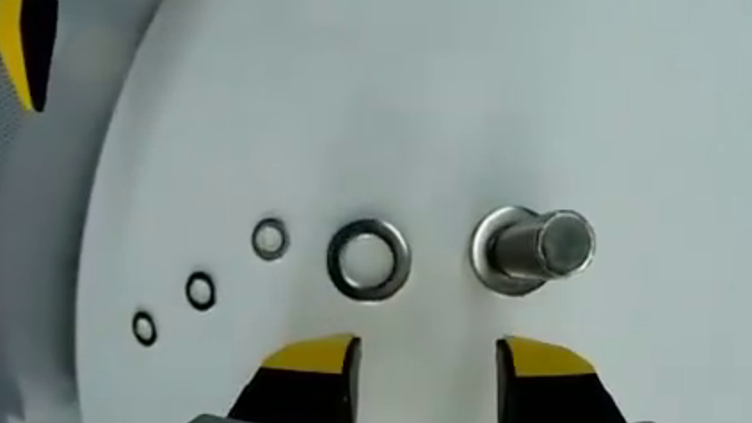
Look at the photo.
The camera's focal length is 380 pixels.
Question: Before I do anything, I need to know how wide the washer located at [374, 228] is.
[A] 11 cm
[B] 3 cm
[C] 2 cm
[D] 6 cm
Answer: B

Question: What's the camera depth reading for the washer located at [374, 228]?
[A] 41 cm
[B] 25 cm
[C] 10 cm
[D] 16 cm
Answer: D

